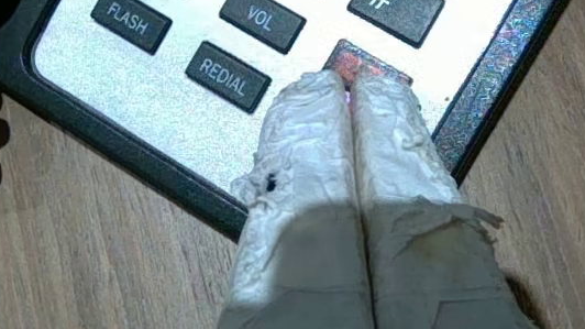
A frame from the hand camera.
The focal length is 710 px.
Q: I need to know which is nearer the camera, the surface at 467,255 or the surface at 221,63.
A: surface at 467,255
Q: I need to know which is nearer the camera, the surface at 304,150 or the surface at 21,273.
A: surface at 304,150
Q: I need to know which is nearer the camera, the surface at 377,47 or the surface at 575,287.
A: surface at 377,47
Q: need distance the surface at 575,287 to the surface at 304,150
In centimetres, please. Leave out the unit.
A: 8.2
